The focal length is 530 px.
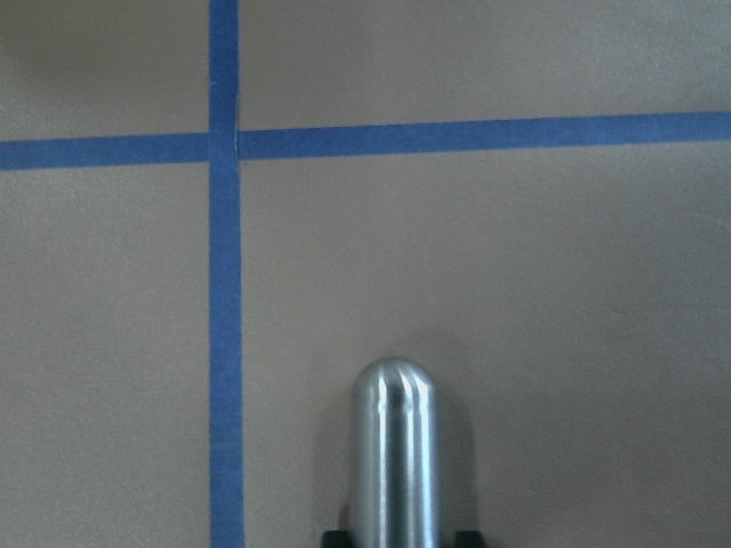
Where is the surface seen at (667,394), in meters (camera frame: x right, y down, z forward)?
(0.091, 0.036, 0.160)

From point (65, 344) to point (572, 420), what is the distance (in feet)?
0.514

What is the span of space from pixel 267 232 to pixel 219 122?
0.130 feet

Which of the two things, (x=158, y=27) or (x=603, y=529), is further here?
(x=158, y=27)

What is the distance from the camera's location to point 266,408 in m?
0.161

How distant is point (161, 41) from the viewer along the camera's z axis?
0.176 meters

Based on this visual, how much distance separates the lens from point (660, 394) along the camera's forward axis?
0.526ft

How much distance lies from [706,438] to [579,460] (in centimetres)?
3.9

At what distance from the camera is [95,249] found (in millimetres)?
168

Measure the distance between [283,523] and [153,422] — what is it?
0.162 feet

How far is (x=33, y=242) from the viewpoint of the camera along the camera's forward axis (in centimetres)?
16.8

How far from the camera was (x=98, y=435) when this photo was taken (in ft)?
0.527

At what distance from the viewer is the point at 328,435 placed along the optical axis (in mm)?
160

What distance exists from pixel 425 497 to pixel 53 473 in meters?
0.111

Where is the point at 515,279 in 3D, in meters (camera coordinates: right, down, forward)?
(0.046, 0.001, 0.165)

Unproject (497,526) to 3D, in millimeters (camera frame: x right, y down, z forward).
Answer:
(39, 74, 156)

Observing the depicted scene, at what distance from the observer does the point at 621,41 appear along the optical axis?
0.174 meters

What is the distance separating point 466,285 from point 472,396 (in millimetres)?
34

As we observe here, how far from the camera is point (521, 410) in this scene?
16.0 centimetres
